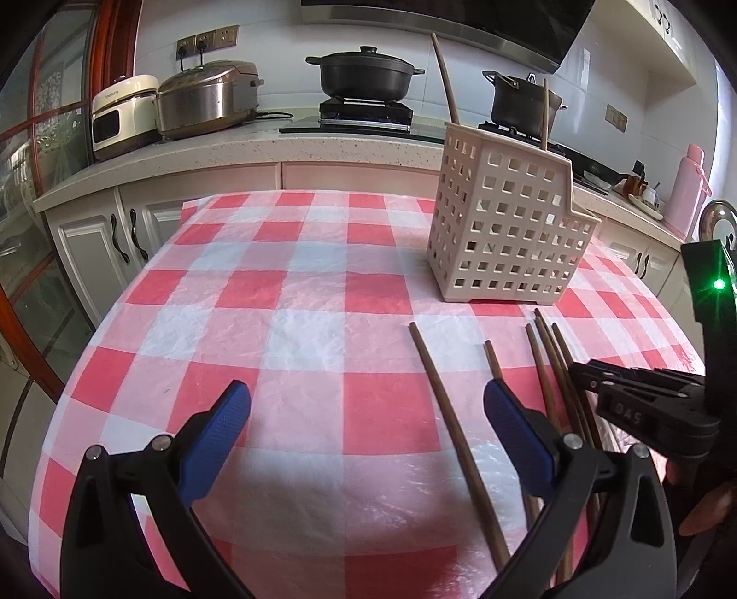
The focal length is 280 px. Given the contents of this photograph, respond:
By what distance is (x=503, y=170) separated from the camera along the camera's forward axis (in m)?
0.167

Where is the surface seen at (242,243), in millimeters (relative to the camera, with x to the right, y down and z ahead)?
(-145, -70, 303)

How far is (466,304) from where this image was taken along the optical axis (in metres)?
0.247

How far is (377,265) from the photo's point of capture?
28.4 centimetres

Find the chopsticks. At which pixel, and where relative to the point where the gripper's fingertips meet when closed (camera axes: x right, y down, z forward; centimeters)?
(441, 406), offset (4.7, 3.0, 3.5)

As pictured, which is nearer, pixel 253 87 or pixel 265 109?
pixel 253 87

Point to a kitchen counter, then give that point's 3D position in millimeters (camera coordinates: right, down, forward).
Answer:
(230,156), at (-223, -239, 380)

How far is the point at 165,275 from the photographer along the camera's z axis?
0.245m

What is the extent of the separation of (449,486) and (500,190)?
194 millimetres

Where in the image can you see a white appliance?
(122,115)

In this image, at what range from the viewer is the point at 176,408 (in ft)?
0.470

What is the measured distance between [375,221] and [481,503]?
336 millimetres

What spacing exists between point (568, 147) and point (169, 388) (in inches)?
57.02

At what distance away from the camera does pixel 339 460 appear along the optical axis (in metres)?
0.137

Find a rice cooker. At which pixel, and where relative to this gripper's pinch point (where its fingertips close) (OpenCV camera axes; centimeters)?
[202,101], offset (-38.8, -50.9, 32.8)

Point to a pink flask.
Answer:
[688, 189]

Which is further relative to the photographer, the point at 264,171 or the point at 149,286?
the point at 264,171

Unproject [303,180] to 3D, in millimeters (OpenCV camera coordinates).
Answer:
(-107, -207, 441)

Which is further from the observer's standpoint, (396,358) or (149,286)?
(149,286)

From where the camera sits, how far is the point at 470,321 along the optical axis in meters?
0.231

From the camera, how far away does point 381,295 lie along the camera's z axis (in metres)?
0.247

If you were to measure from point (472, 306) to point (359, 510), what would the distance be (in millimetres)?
193
